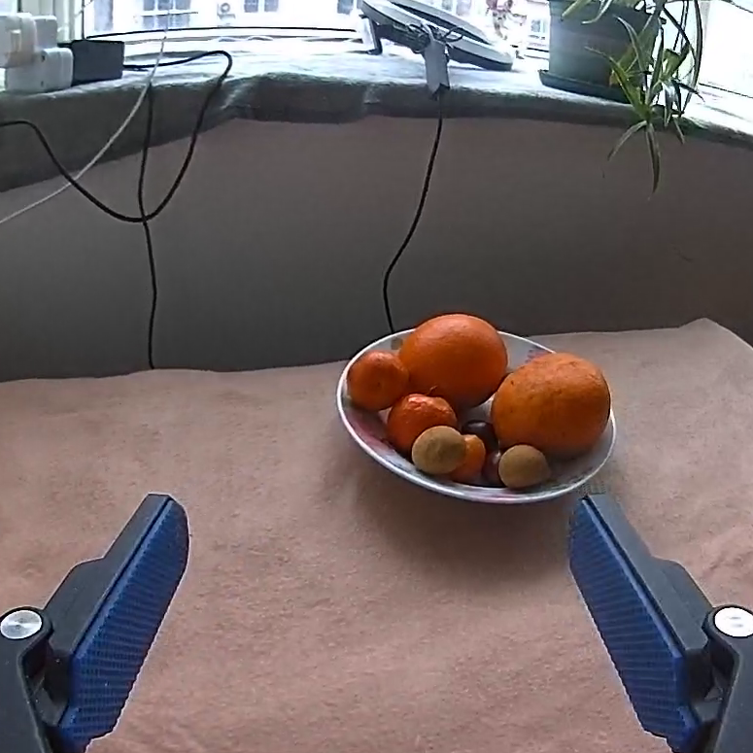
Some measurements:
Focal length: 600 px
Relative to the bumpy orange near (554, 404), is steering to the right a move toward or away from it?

toward

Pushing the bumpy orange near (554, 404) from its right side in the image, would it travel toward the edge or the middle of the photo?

the middle

